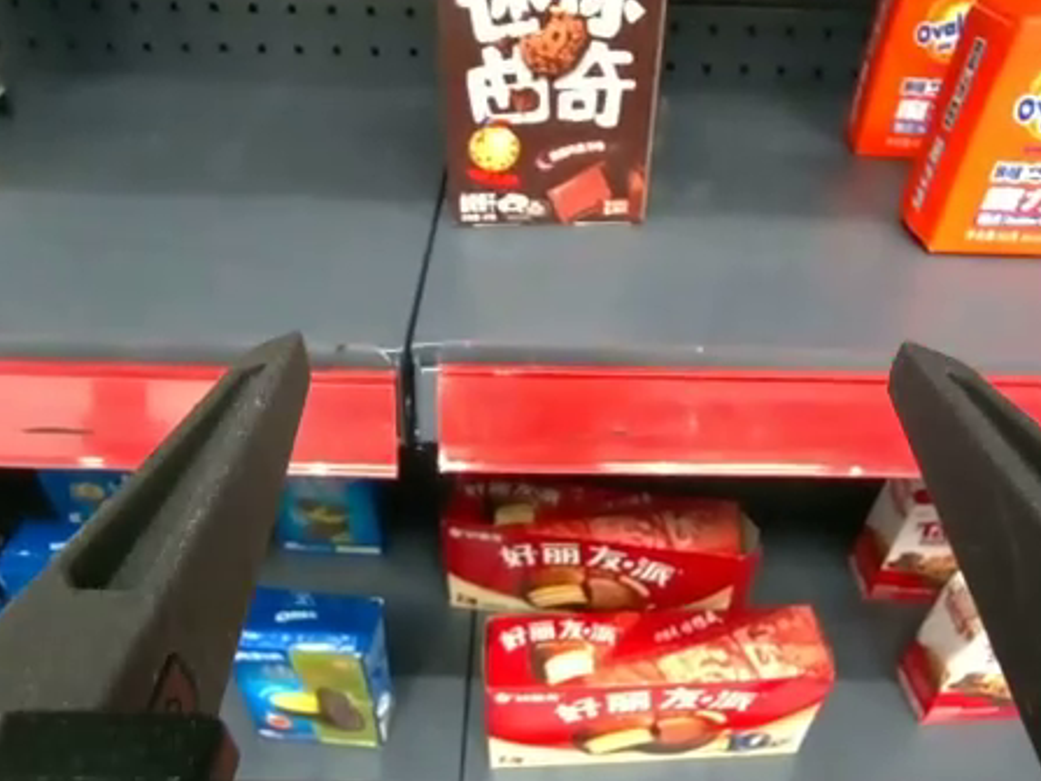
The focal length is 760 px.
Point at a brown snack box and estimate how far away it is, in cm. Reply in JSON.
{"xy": [553, 87], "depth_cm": 28.7}
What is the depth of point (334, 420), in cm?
25.8
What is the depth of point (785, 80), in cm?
46.5
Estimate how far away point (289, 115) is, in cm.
41.6
